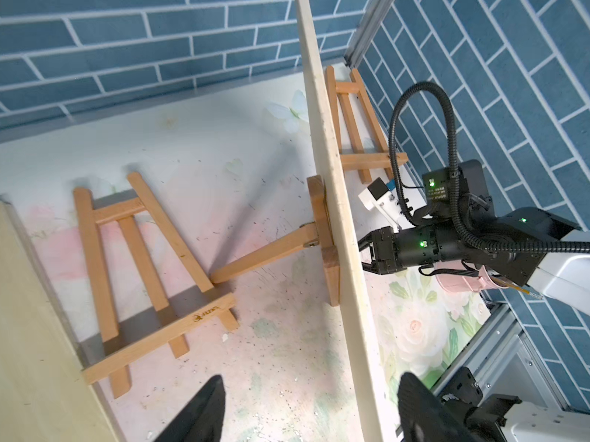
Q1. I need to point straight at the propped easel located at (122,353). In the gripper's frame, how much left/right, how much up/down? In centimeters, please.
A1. left: 24.5, down: 18.2

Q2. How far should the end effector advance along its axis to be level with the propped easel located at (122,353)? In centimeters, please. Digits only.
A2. 16.0

